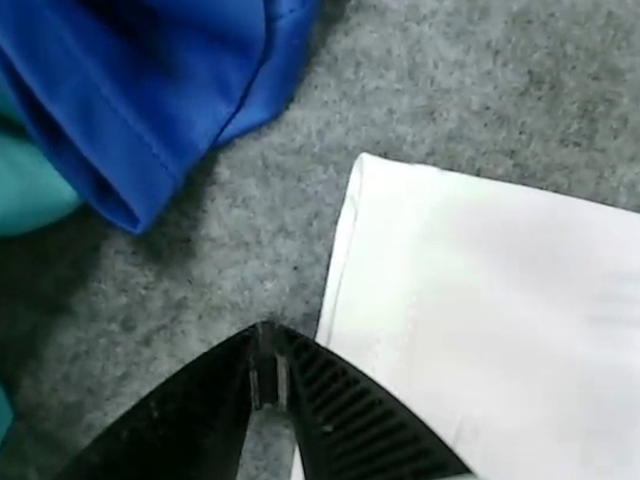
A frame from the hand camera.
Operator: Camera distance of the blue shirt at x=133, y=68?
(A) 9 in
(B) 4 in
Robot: B
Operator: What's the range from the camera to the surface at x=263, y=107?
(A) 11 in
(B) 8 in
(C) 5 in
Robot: C
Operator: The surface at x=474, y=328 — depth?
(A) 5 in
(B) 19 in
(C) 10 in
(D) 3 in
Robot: A
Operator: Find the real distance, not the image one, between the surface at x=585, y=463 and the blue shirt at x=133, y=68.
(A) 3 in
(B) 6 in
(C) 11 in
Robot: B
